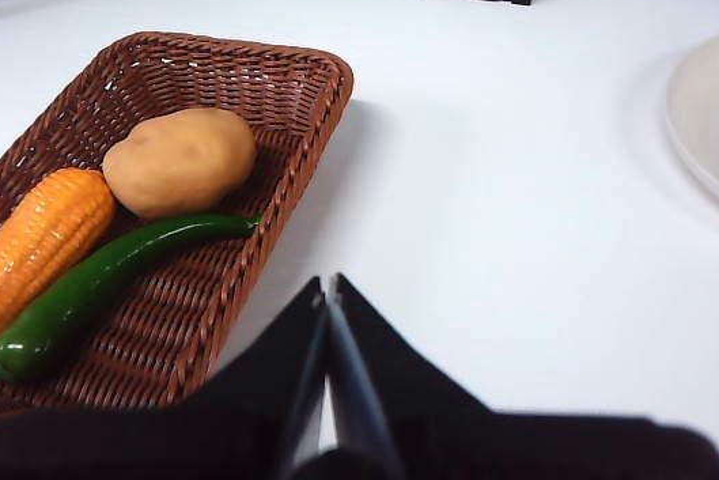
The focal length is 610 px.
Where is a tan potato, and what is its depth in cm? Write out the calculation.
Pixel: (178, 159)
Endpoints: (108, 184), (254, 143)
Span in pixels = sqrt((254 - 108)^2 + (184 - 143)^2) = 152 px
Physical span ≈ 9.0 cm
Distance = focal length * physical span / span in pixels = 610 * 9.0 / 152 = 36.1 cm
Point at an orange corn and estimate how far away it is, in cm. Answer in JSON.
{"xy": [23, 264], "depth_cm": 33.3}
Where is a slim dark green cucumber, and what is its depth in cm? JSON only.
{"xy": [108, 287], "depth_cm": 33.7}
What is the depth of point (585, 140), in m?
0.425
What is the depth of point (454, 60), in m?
0.505
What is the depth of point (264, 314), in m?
0.361
